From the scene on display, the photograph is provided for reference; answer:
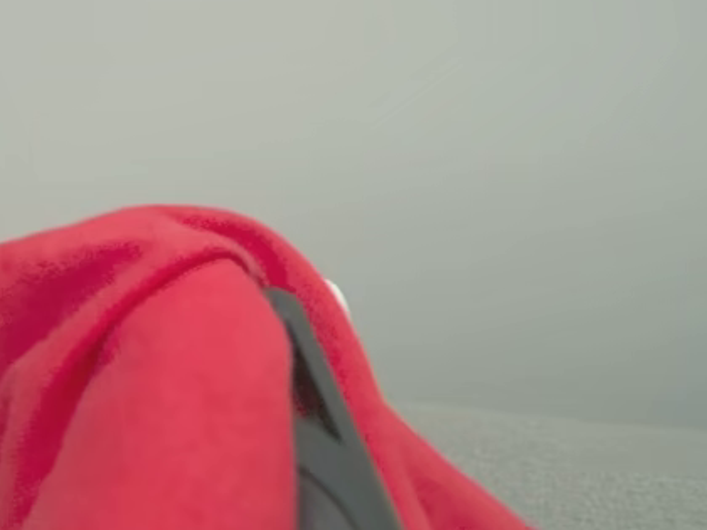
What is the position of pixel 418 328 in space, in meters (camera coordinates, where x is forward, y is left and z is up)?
(0.744, -0.056, -0.057)

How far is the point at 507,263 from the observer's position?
70.3cm

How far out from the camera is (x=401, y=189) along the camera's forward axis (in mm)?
691

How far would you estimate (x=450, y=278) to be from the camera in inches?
28.24

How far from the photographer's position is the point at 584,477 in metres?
0.369

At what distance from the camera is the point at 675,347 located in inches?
28.03

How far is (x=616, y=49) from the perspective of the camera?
621 mm

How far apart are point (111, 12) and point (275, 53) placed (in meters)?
0.142

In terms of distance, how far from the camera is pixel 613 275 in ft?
2.275

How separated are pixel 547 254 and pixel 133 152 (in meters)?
0.363

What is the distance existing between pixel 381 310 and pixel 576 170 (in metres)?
0.202

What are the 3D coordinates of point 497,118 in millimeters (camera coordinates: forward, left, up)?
(655, -110, 114)

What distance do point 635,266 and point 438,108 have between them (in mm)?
203

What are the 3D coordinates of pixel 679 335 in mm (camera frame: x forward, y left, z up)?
(708, -264, -58)

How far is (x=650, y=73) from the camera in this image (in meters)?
0.623

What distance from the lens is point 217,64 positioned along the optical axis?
668mm
